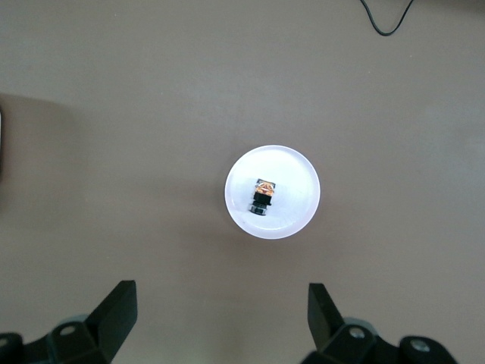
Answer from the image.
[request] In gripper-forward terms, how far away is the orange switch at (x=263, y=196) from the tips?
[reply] The orange switch at (x=263, y=196) is 395 millimeters ahead.
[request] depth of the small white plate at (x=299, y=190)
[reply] It's 583 millimeters away.
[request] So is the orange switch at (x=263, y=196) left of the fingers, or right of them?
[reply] Right for the orange switch at (x=263, y=196).
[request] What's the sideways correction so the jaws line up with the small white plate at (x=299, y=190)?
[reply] Just about 124 millimeters to the right.
